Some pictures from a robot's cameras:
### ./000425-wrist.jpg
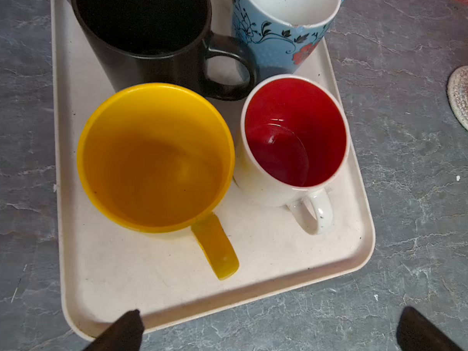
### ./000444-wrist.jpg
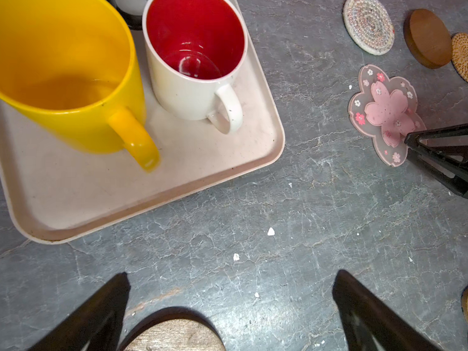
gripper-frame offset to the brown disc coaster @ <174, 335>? You'd move 2.0 inches left, 5.0 inches down and 1.7 inches forward.
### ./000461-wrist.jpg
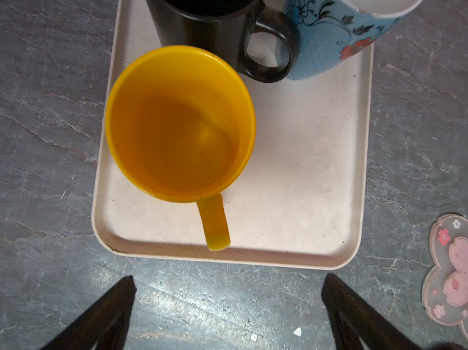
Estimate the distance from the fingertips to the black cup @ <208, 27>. 5.3 inches, roughly.
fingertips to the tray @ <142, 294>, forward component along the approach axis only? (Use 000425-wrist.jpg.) About 3.4 inches along the axis.
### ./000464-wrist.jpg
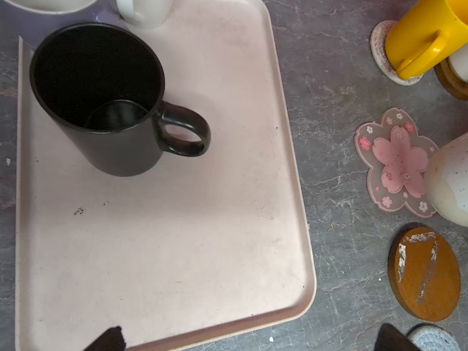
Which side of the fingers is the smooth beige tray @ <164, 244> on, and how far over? My estimate is 3.2 inches left.
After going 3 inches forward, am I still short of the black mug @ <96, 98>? Yep
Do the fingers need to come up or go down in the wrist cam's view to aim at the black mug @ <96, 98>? Go up to aim at the black mug @ <96, 98>.
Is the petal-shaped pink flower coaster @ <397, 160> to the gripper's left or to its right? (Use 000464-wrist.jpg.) Right, as far as I can tell.
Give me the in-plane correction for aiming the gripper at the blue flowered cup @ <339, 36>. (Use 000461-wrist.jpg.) 3.1 inches right and 4.2 inches up, roughly.
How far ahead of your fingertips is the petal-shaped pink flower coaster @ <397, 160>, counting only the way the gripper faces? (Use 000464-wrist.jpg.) 11.2 inches forward.
